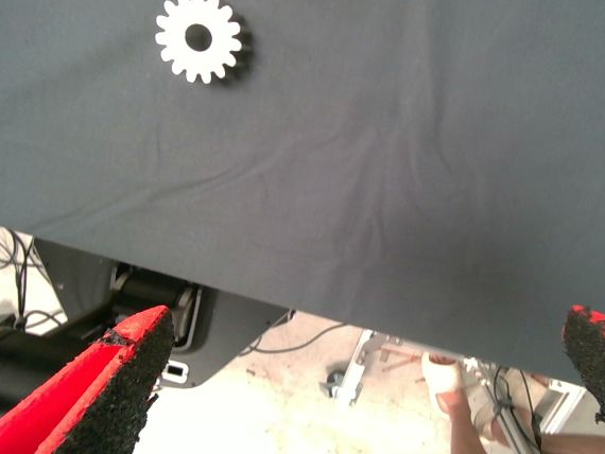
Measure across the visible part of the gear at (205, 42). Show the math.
Physical size ≈ 5.2 cm
Edge pixels: (164, 5), (230, 66)
Size in pixels = √((230 - 164)² + (66 - 5)²) = 90 px
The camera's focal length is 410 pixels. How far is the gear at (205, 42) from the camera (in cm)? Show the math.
Depth = focal length × physical size / size in pixels = 410 × 5.2 / 90 = 23.7 cm
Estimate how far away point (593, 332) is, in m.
0.085
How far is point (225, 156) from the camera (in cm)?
28.9
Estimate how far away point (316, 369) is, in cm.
142.4
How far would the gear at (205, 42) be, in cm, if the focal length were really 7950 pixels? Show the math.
Depth = focal length × physical size / size in pixels = 7950 × 5.2 / 90 = 459.3 cm
